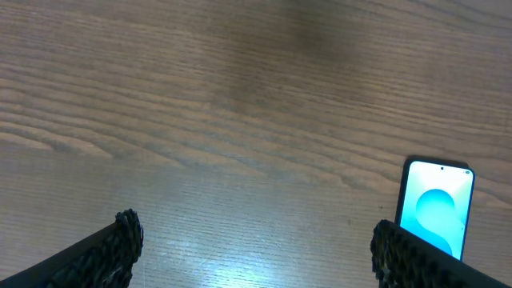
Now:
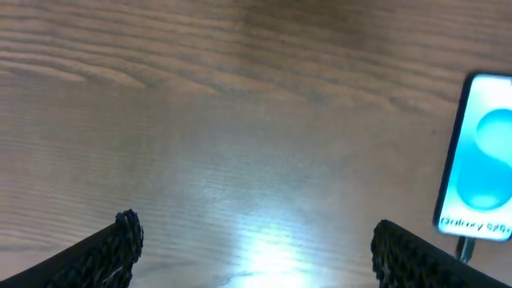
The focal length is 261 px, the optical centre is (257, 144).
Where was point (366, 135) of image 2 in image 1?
[321, 209]
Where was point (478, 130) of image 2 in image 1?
[418, 205]
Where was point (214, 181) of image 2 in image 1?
[175, 251]
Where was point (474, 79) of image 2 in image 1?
[412, 163]
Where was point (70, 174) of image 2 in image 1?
[22, 243]
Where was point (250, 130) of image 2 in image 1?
[213, 202]
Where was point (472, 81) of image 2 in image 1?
[410, 164]
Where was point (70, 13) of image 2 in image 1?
[44, 85]
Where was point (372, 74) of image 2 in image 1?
[325, 154]
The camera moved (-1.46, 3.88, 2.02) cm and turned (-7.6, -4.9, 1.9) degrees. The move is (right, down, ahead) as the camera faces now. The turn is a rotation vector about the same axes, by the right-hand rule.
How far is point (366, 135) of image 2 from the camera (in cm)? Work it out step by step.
Same point in image 1: (321, 209)
Lens distortion: small
With the camera's turn undone = (321, 209) rotated by (7.6, 4.9, -1.9) degrees = (345, 172)
Shift in y = 172 - 135 = 37 px
Pixels from centre = 172 - 144 = 28 px
Depth = (focal length * move down - pixels from centre * move ahead) / shift = (261 * 3.88 - 28 * 2.02) / 37 = (1012.68 - 56.56) / 37 = 956.12 / 37 = 25.8 cm
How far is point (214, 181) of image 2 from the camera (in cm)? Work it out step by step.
Same point in image 1: (175, 251)
Lens distortion: small
With the camera's turn undone = (175, 251) rotated by (7.6, 4.9, -1.9) degrees = (205, 213)
Shift in y = 213 - 181 = 32 px
Pixels from centre = 213 - 144 = 69 px
Depth = (focal length * move down - pixels from centre * move ahead) / shift = (261 * 3.88 - 69 * 2.02) / 32 = (1012.68 - 139.38) / 32 = 873.3 / 32 = 27.3 cm
